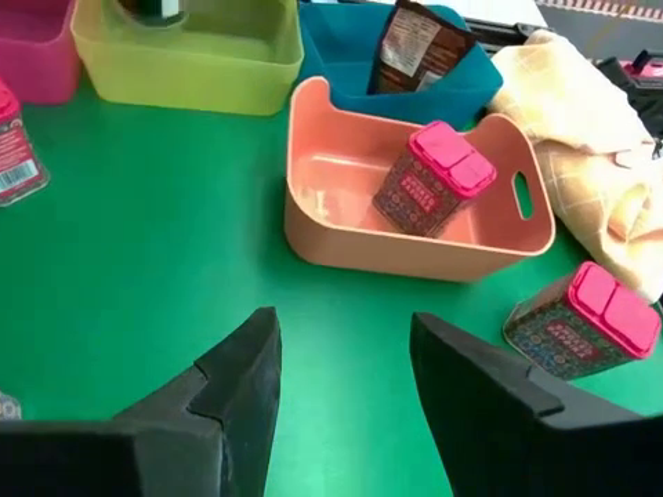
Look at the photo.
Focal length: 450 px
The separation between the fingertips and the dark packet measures 38.3 cm.
